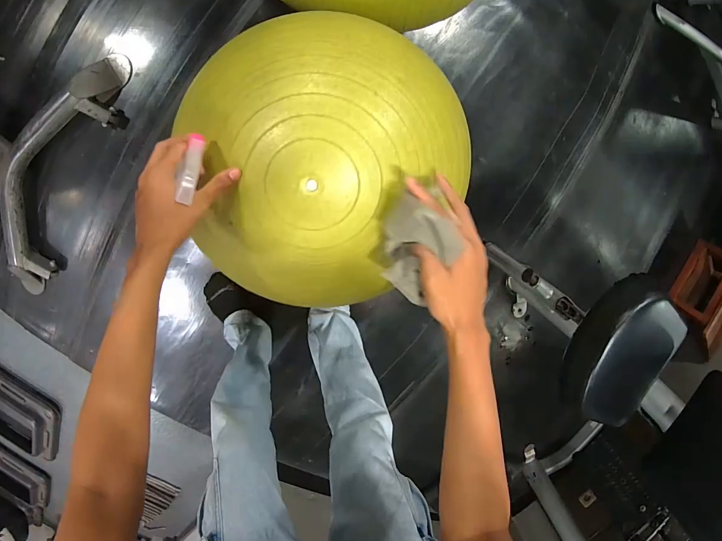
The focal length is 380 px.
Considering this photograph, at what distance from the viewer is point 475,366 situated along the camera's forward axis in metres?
0.350

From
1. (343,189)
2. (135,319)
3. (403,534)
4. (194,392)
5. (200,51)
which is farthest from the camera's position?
(194,392)

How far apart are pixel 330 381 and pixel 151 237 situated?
51.5 centimetres

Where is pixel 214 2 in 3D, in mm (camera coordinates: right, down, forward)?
(-307, -602, 632)

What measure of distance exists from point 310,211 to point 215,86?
18.9cm

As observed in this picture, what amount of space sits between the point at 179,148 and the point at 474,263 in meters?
0.329

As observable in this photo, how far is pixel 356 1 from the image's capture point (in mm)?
448

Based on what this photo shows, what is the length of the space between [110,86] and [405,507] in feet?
3.293

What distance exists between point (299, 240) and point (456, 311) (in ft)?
0.615

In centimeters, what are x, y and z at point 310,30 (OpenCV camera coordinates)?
(-5.2, -28.6, 37.7)

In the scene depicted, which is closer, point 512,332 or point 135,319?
point 135,319

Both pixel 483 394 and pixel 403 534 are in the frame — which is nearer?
pixel 483 394

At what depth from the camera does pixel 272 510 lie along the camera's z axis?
1.468 ft

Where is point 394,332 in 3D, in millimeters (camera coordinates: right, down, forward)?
(98, 177, 1063)

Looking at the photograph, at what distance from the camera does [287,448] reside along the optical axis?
3.693ft

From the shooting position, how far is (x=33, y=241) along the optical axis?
725 millimetres

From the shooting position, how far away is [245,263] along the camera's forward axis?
0.467 metres

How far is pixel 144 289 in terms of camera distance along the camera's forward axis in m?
0.295

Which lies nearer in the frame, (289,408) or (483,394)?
(483,394)

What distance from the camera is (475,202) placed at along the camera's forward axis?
0.947 metres

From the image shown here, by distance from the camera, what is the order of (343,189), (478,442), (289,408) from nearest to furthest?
(478,442) → (343,189) → (289,408)

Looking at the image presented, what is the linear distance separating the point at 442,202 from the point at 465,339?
141mm

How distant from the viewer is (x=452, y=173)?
459 millimetres
